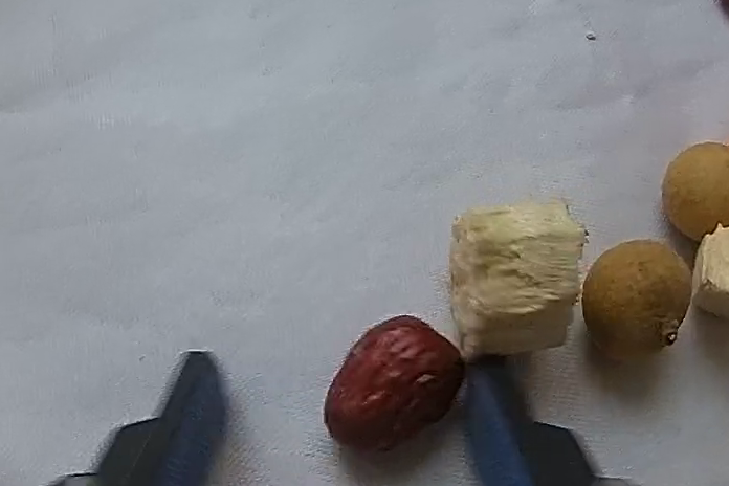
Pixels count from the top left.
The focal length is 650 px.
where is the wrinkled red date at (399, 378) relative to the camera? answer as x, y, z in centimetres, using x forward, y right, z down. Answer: (11.2, 1.0, 2.8)
